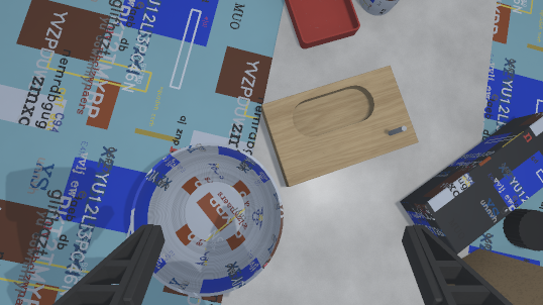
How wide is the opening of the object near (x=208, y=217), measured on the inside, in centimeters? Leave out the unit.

11.6

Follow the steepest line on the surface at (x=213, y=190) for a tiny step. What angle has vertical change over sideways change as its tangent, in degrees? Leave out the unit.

0

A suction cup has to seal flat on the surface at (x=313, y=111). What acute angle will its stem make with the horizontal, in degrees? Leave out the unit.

90

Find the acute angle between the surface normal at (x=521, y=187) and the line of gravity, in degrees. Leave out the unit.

0

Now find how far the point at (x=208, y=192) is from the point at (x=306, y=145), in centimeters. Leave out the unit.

10.5

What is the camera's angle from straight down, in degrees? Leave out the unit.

6

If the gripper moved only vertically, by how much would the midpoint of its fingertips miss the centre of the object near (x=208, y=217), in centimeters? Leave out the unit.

4.4

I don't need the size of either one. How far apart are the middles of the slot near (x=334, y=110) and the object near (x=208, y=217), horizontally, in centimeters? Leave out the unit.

15.0

